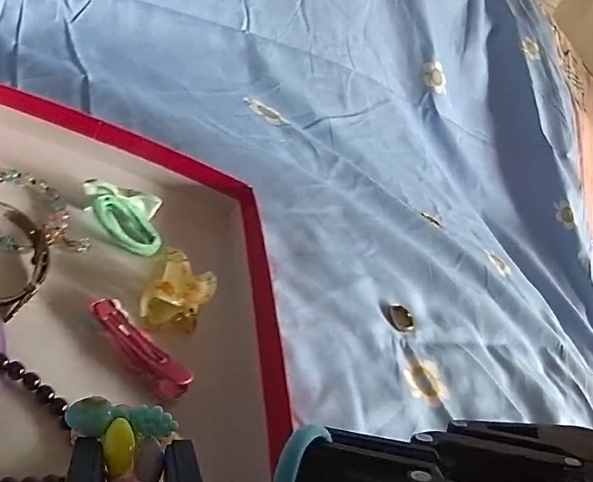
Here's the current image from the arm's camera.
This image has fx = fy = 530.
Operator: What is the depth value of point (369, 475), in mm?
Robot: About 157 millimetres
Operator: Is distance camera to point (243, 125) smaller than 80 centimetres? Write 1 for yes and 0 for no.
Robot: 1
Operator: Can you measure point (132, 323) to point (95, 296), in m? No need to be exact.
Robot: About 0.02 metres
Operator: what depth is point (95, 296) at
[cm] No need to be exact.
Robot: About 25 centimetres
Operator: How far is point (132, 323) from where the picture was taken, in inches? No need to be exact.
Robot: About 10 inches
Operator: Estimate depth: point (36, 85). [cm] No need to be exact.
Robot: About 37 centimetres
